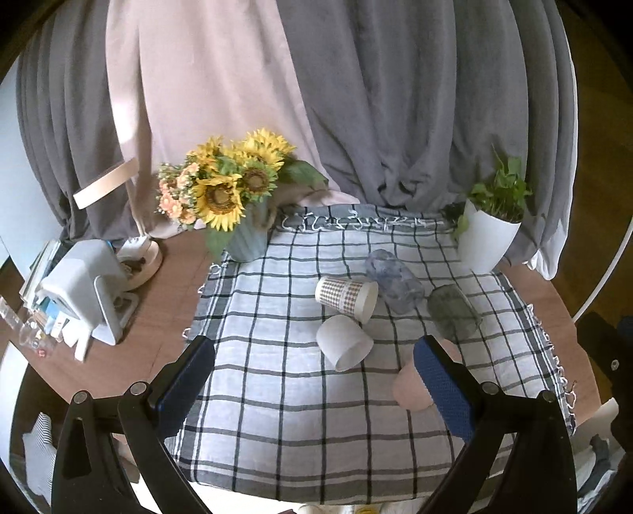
Give a pixel on a white cup, and its distance along the optical axis in cm.
Answer: (343, 340), 31.9 cm
From where this photo was taken, how far away is the surface at (489, 428)?
Answer: Roughly 4.6 cm.
What is the depth value of the sunflower vase at (245, 237)?
Answer: Roughly 48.9 cm.
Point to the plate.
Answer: Not in the image.
Give a pixel on the white plant pot, and its distance along the optical axis in cm.
Answer: (485, 241), 42.3 cm
